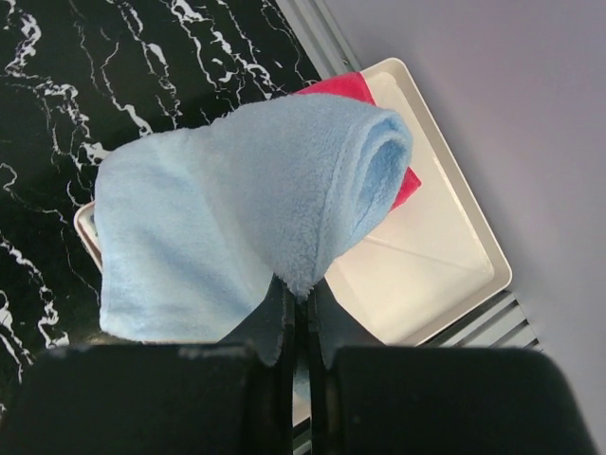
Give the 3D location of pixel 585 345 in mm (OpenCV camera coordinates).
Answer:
(320, 134, 412)

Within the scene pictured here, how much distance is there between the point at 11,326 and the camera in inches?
14.77

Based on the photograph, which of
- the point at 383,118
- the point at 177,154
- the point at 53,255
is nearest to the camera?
the point at 383,118

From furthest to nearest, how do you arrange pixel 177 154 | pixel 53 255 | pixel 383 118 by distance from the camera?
1. pixel 53 255
2. pixel 177 154
3. pixel 383 118

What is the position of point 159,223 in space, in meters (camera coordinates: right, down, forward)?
(-0.091, -0.003, 0.236)

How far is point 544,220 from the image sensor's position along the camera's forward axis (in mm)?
365

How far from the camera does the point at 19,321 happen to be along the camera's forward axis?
377 millimetres

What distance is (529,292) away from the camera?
1.462 ft

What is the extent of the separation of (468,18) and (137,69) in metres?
0.335

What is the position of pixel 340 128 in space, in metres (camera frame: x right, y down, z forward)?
(0.013, -0.033, 0.124)

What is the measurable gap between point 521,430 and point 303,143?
11.4cm

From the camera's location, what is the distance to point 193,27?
0.417 m

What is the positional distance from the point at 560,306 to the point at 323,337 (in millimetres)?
442

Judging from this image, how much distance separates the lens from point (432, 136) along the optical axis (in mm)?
424

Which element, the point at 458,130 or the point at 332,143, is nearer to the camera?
the point at 332,143

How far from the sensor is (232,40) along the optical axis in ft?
1.391

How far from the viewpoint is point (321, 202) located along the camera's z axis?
0.119 metres

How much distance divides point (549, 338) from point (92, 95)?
0.609 metres

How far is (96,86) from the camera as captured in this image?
0.397 m

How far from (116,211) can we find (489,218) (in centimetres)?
39.4

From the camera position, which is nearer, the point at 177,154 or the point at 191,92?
the point at 177,154

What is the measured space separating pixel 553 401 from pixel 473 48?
14.54 inches

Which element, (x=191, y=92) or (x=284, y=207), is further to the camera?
(x=191, y=92)
